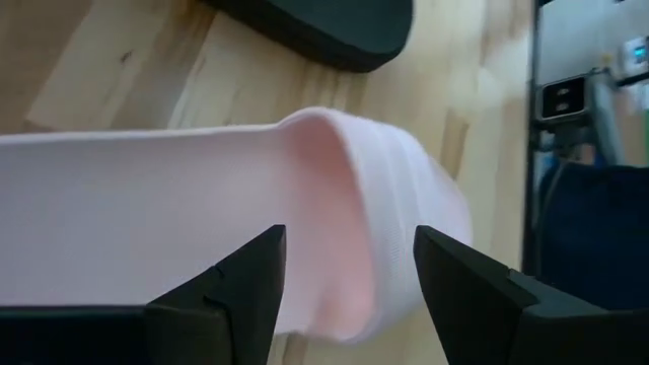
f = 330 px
Checking the spot at pixel (501, 285) against the spot at pixel (528, 134), the one with less depth is the spot at pixel (501, 285).
The estimated depth of the spot at pixel (216, 178) from the camera is 15.7cm.
Of the spot at pixel (348, 17) and the spot at pixel (464, 283), the one with the larger depth is the spot at pixel (348, 17).
Looking at the spot at pixel (154, 291) and the spot at pixel (393, 34), the one further back is the spot at pixel (393, 34).
